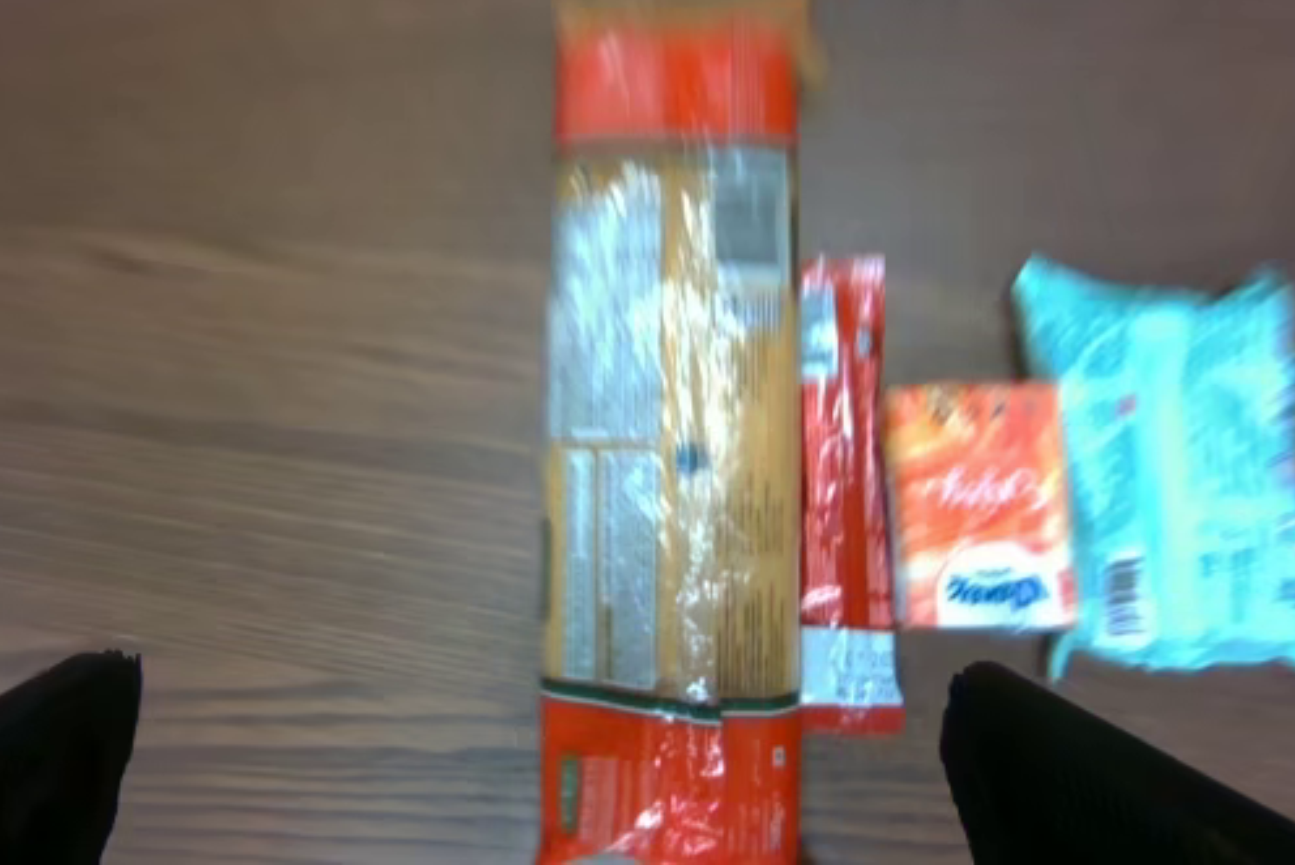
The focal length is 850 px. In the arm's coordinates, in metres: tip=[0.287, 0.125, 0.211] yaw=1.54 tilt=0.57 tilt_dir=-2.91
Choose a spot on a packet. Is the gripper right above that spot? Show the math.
Packet: pixel (1210, 581)
Spot straight below the gripper: (638, 569)
Gap right in the picture ≈ 0.171 m
Gap up in the picture ≈ -0.001 m
Picture right, in the arm's axes = (cos(yaw), sin(yaw)) = (cos(1.54), sin(1.54)) = (0.031, 1.000)
Picture up, in the arm's axes = (-sin(yaw), cos(yaw)) = (-1.000, 0.031)
Move = gap right × picture right + gap up × picture up = 0.171 × (0.031, 1.000) + (-0.001) × (-1.000, 0.031) = (0.006, 0.171) m
Target = tip + move = (0.287, 0.125) + (0.006, 0.171) = (0.293, 0.296) m
Length of the move = √(0.006² + 0.171²) = 0.171 m
Lined up (within 0.02 m)? 0.171 ≥ 0.02, so no
